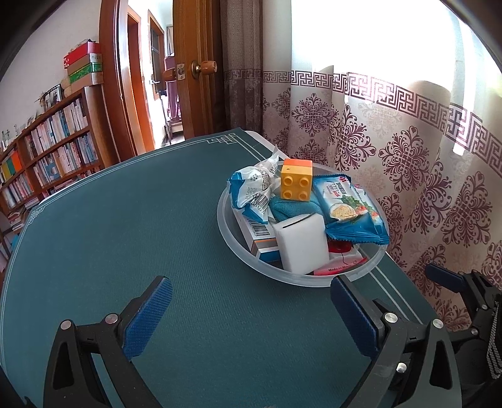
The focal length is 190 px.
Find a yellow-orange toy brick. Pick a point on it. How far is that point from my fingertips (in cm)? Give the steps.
Where the fingertips would meet: pixel (252, 271), depth: about 13.1 cm
Yellow-orange toy brick: pixel (296, 184), depth: about 18.7 cm
Forward = object depth - fingertip depth = 18.7 - 13.1 = 5.6 cm
Right of the fingertips: about 4.4 cm
Down from the fingertips: about -7.1 cm
Distance = sqrt(forward^2 + right^2 + down^2) = sqrt(5.6^2 + 4.4^2 + (-7.1)^2) = 10.1 cm
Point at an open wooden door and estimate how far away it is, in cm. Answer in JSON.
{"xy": [194, 63], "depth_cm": 45.0}
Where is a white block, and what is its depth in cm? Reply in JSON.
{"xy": [301, 248], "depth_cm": 17.2}
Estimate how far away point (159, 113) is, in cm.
238.5
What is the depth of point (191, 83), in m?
0.49
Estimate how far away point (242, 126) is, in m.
0.84
